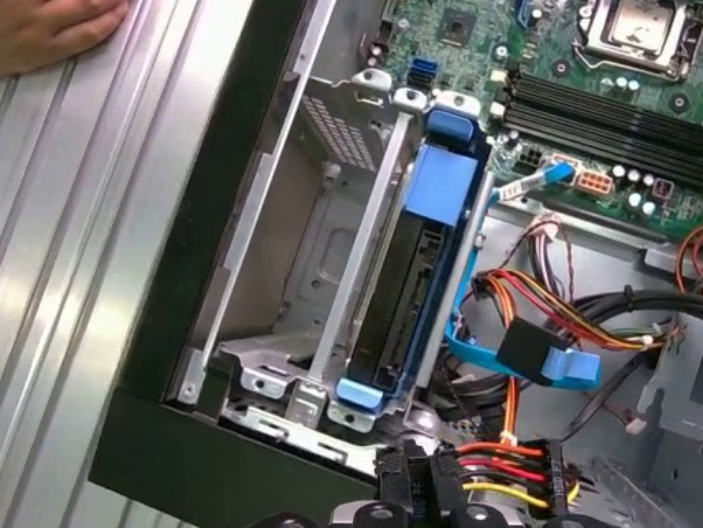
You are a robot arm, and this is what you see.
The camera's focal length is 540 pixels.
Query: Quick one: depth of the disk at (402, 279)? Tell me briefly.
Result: Around 207 mm.
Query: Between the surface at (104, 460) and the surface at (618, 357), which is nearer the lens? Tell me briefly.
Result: It looks like the surface at (104, 460) is nearer.
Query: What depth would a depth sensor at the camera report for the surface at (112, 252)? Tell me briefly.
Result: It's about 394 mm away.
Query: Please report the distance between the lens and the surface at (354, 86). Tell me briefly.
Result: The depth is 214 mm.
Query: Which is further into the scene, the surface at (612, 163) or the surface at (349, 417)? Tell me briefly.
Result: The surface at (612, 163) is the more distant one.
